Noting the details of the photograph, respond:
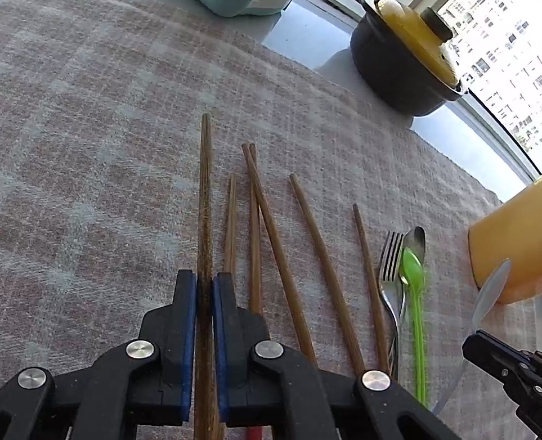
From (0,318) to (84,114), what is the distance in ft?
0.429

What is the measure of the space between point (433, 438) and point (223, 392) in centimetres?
4.5

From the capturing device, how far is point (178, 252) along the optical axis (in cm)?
18.3

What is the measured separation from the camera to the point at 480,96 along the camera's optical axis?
0.635m

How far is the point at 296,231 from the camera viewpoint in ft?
0.771

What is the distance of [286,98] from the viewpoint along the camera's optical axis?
0.950 ft

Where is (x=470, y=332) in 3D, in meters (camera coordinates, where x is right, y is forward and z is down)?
(0.216, 0.310, 0.119)

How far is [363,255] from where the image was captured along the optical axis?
0.261 meters

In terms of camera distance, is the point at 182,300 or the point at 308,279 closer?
the point at 182,300

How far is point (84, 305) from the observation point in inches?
5.73

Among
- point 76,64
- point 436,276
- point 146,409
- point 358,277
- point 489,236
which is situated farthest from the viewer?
point 489,236

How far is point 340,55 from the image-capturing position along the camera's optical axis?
0.396m

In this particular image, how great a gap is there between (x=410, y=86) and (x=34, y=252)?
39.7 cm

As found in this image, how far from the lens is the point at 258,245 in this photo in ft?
0.680

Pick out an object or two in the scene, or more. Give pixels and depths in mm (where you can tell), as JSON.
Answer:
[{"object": "brown red-tipped chopstick", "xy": [204, 187]}, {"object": "fork", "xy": [390, 259], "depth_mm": 270}, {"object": "green spoon", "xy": [410, 282], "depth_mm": 268}, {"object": "metal spoon", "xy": [417, 239], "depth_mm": 287}]

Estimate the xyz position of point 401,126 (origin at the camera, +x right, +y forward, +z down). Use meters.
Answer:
(0.162, 0.389, -0.108)

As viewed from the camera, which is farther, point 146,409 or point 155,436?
point 155,436

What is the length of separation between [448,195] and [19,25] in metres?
0.469
